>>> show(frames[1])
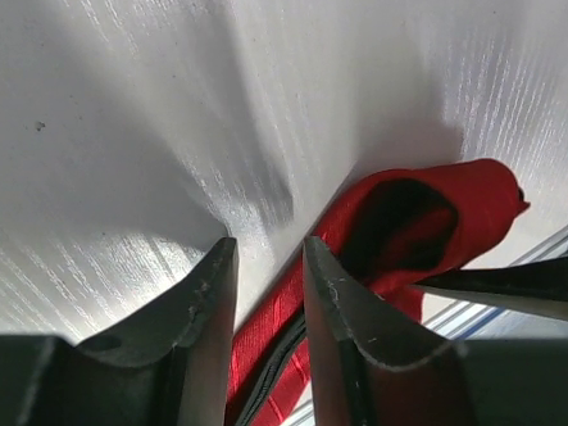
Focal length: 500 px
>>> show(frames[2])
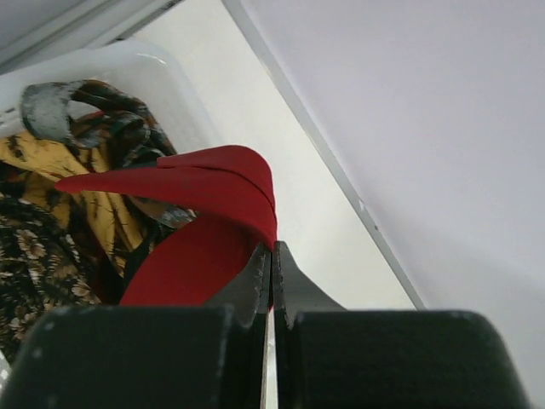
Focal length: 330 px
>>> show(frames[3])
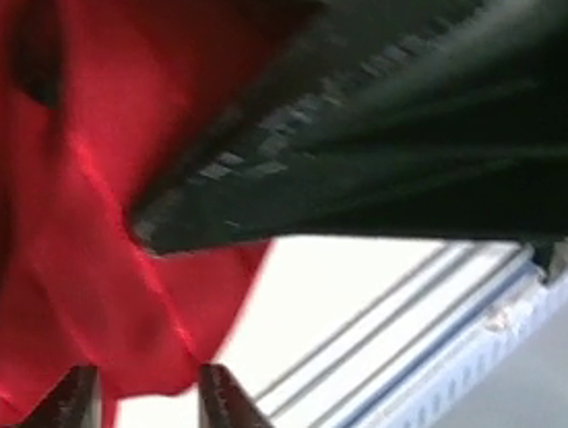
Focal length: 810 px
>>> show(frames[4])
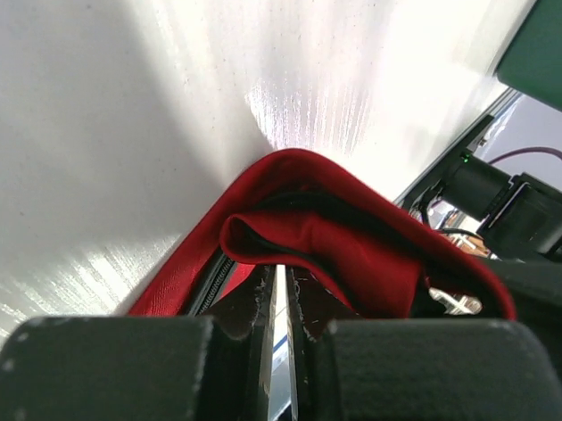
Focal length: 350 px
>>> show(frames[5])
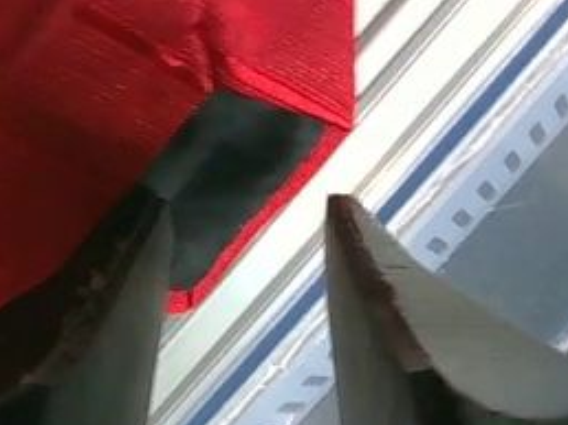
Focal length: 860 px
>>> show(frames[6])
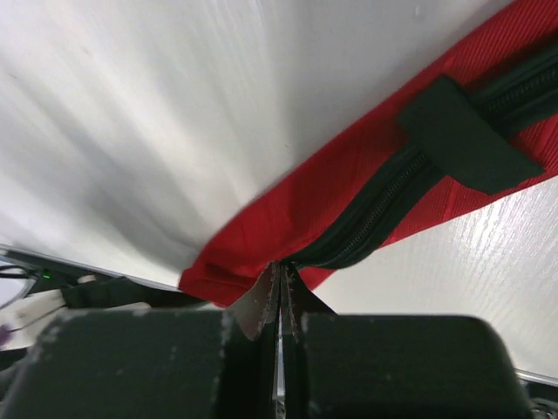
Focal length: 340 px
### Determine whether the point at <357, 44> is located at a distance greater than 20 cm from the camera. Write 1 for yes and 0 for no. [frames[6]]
0

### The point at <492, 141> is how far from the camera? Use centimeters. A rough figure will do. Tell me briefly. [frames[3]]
Around 13 cm.

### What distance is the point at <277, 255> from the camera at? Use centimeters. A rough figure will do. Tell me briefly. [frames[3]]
Roughly 25 cm.

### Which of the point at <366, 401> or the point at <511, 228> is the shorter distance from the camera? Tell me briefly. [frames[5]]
The point at <366, 401>.

